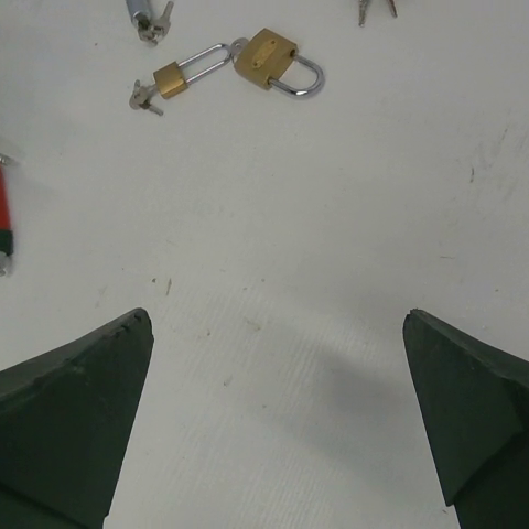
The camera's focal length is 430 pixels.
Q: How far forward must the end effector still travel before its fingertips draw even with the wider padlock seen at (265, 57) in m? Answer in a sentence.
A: Depth-wise, along the approach, the wider padlock seen at (265, 57) lies in front of the fingers by 0.308 m.
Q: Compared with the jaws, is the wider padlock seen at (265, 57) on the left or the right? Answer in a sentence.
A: The side of the gripper that the wider padlock seen at (265, 57) is on is the left.
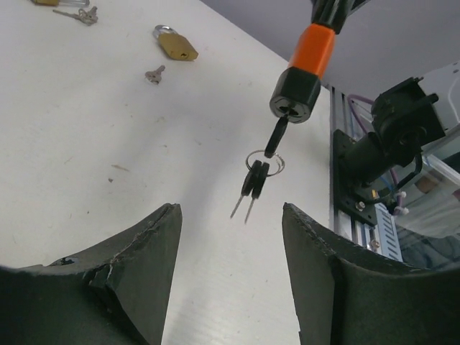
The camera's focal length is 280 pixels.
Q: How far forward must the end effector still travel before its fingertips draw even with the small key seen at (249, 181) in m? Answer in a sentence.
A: Depth-wise, along the approach, the small key seen at (249, 181) lies in front of the fingers by 0.018 m.
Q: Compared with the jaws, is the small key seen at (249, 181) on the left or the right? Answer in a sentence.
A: The side of the gripper that the small key seen at (249, 181) is on is the right.
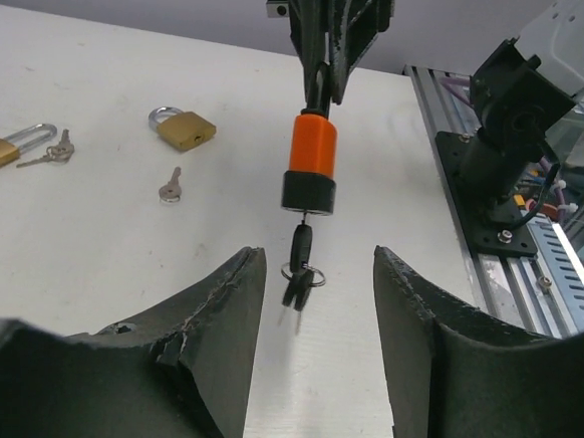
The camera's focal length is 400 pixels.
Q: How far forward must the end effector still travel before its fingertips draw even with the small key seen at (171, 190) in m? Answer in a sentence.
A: Depth-wise, along the approach, the small key seen at (171, 190) lies in front of the fingers by 0.162 m.
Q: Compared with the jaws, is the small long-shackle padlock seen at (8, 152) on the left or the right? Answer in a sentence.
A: The side of the gripper that the small long-shackle padlock seen at (8, 152) is on is the left.
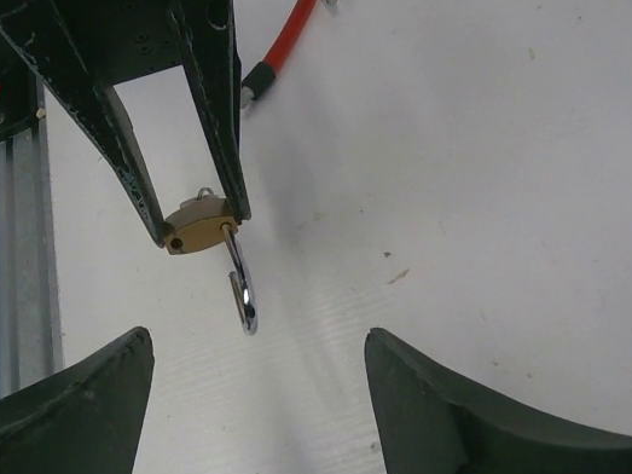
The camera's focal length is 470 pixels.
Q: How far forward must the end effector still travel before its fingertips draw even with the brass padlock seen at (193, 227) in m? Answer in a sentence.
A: Depth-wise, along the approach, the brass padlock seen at (193, 227) lies in front of the fingers by 0.055 m.
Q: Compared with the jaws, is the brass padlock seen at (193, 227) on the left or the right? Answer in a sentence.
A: The side of the gripper that the brass padlock seen at (193, 227) is on is the left.
